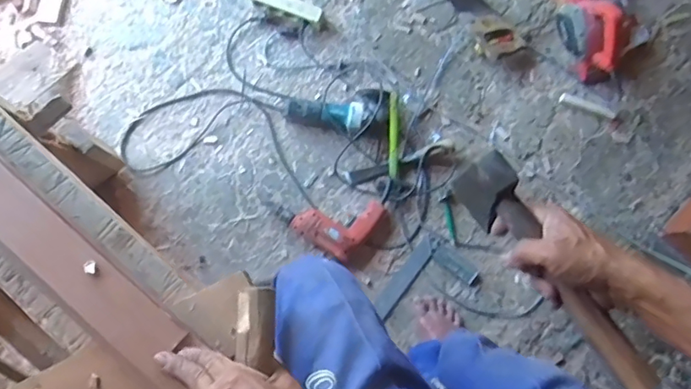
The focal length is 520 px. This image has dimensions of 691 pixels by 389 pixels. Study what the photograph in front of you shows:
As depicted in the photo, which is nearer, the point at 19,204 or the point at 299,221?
the point at 19,204

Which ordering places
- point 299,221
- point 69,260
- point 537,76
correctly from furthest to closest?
point 537,76
point 299,221
point 69,260

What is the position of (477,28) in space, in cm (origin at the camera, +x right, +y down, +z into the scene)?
(34.2, -43.1, 133.8)

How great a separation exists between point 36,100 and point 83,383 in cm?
97.5

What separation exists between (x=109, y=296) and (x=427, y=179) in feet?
2.996

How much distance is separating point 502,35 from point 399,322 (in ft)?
2.564

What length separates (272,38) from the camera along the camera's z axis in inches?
53.89

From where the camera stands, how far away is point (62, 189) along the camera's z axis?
2.004 feet

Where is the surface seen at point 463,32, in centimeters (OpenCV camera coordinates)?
(31.4, -43.2, 137.6)

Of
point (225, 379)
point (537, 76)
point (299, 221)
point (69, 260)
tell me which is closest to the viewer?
point (225, 379)

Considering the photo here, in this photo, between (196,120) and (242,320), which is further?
(196,120)

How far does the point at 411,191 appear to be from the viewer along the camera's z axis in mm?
1320

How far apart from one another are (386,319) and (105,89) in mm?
921

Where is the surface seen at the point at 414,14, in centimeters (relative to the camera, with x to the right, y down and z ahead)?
(18.6, -48.6, 139.4)

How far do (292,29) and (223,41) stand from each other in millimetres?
187

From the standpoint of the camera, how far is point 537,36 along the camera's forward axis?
1.413 meters

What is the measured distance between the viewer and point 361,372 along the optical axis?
50.2cm

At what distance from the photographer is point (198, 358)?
533 mm

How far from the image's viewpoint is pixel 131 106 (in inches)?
52.16

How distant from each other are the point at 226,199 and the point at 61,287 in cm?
77.0

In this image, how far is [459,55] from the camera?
1391 mm

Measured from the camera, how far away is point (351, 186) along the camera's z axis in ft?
4.341
